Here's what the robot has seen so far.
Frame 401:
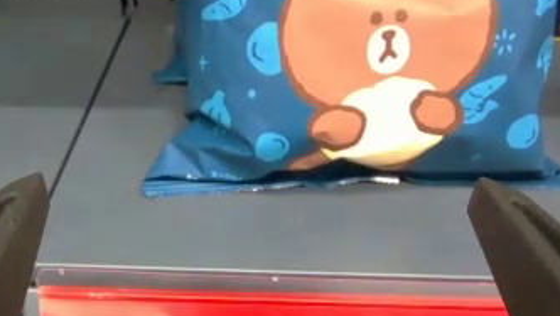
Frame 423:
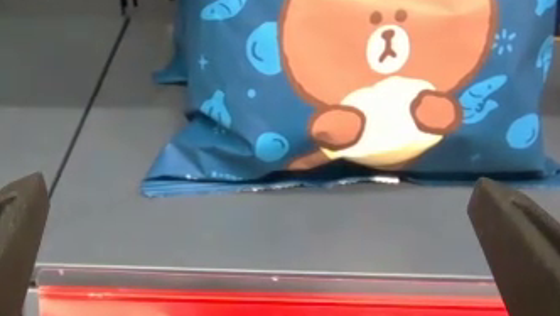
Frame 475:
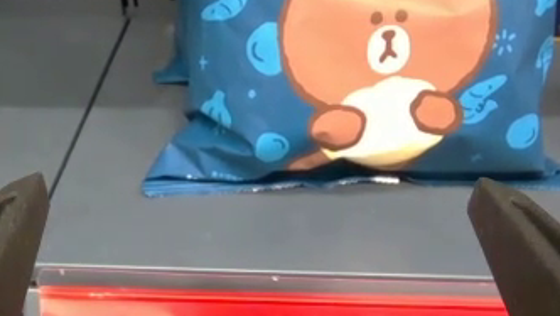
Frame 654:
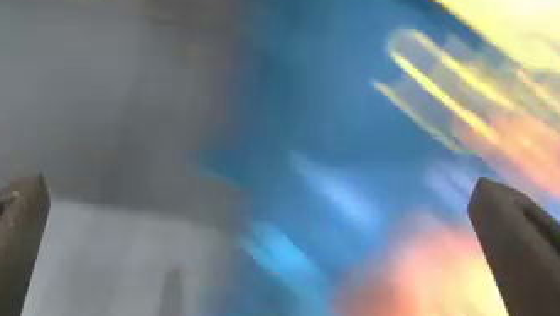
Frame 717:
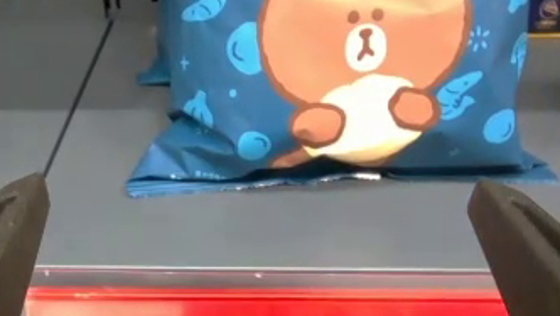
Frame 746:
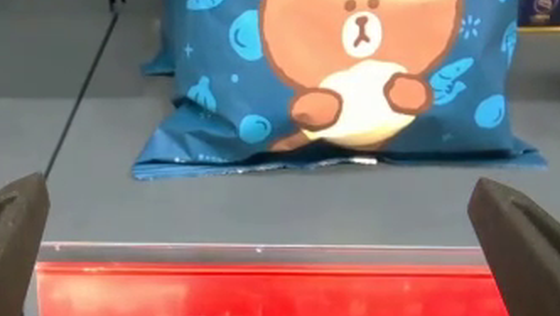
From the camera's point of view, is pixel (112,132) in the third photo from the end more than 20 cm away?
Yes
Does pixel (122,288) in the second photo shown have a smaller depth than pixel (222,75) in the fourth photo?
Yes
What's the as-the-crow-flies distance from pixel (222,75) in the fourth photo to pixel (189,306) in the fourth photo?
17.6 cm
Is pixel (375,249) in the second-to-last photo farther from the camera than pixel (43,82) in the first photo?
No
